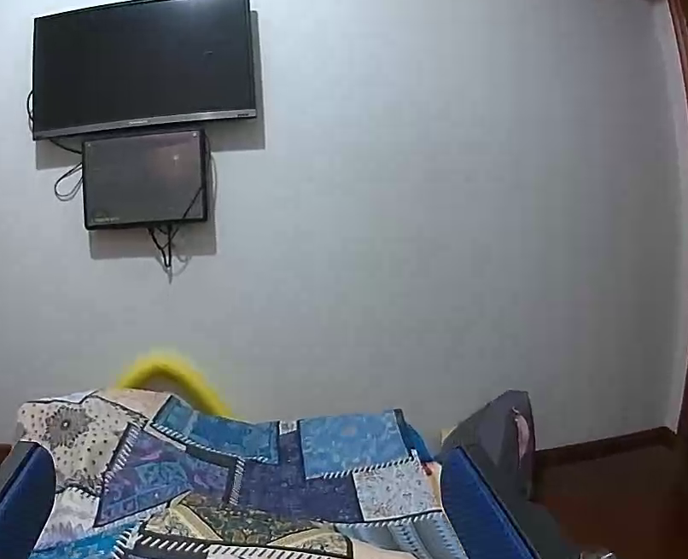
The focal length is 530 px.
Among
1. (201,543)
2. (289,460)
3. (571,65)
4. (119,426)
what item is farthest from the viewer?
(571,65)

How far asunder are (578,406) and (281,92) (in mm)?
1563

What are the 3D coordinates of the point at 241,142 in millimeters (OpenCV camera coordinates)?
(-307, -429, 1587)

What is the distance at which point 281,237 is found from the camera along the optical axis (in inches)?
64.34

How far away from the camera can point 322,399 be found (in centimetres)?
170.6

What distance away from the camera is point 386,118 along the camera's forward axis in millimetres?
1646

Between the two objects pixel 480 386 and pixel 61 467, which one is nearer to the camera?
pixel 61 467

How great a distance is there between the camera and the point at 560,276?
1797mm

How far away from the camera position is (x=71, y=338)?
1.561 m

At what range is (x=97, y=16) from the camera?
140.2cm

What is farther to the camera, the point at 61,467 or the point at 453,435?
the point at 453,435

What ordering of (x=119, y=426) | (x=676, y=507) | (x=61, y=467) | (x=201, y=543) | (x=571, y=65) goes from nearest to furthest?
(x=201, y=543)
(x=61, y=467)
(x=119, y=426)
(x=676, y=507)
(x=571, y=65)

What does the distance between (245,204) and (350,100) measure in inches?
18.75

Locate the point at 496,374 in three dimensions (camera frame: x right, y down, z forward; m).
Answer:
(0.547, 0.323, 1.794)

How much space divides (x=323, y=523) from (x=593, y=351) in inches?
59.57

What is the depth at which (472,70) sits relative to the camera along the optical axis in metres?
1.677

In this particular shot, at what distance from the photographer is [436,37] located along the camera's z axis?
164.7 cm

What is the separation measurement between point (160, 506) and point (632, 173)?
1.952 metres

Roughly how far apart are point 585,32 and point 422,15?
688mm

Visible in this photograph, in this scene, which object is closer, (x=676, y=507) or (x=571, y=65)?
(x=676, y=507)

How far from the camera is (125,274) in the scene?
1.572 meters

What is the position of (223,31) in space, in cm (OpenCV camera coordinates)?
(-34.2, -77.4, 147.4)

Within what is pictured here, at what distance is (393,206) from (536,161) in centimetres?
55.7
